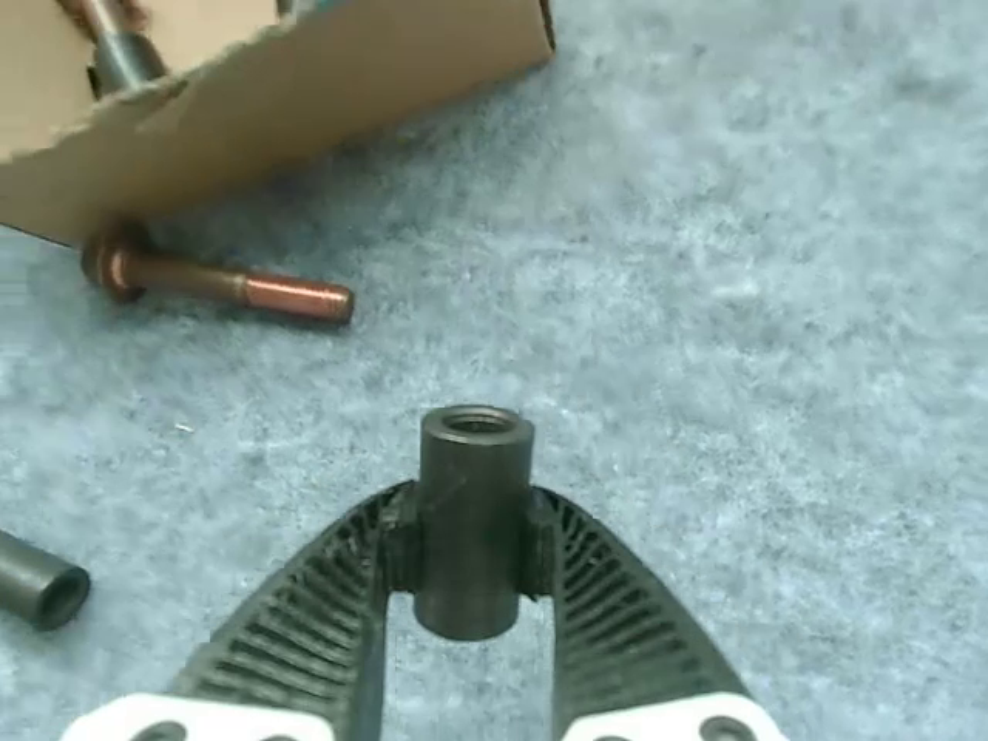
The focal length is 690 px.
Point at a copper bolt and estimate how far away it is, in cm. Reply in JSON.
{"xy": [121, 261], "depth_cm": 18.9}
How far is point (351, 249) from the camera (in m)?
0.190
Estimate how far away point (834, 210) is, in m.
0.166
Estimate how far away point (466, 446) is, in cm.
10.7
